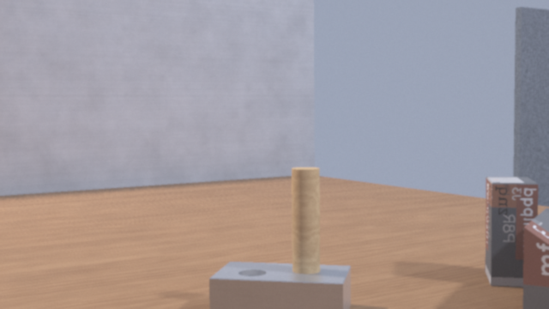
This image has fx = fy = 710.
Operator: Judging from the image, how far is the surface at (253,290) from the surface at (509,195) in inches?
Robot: 7.7 in
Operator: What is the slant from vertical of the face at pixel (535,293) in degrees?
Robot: 0°
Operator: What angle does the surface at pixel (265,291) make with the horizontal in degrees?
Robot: 90°
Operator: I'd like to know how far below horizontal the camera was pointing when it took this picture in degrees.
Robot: 4°
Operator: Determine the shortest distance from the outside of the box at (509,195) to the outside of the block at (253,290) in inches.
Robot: 4.4 in
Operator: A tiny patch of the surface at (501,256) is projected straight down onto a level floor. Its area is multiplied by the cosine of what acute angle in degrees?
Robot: 90°
